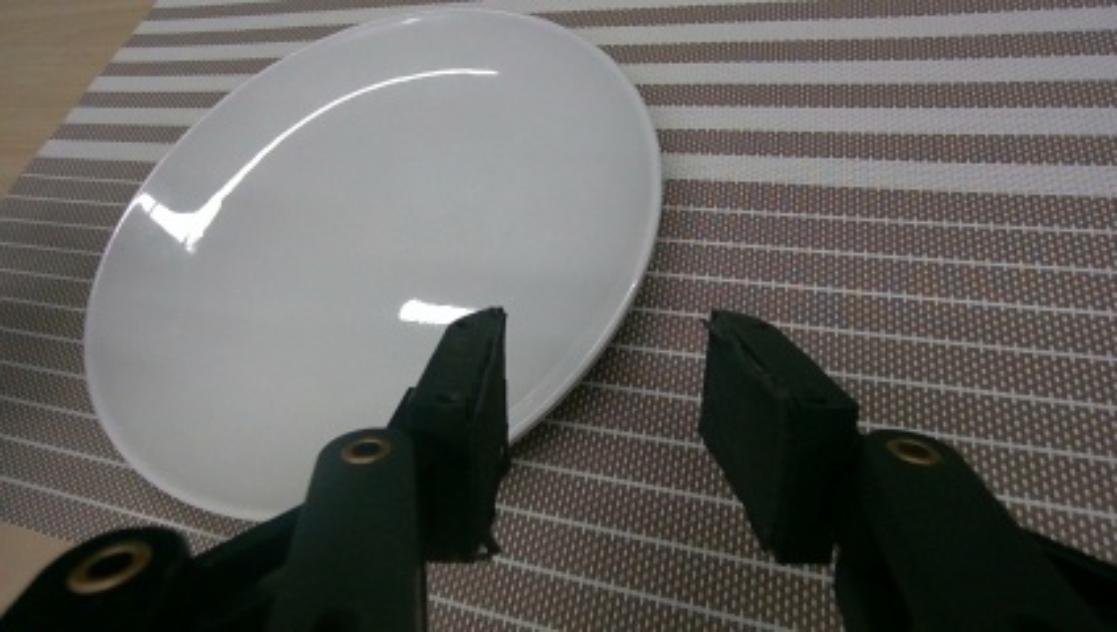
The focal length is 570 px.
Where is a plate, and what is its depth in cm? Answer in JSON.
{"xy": [412, 183], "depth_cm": 21.3}
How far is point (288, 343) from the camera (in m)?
0.19
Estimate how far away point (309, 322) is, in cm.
19.6
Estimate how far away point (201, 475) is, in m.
0.16
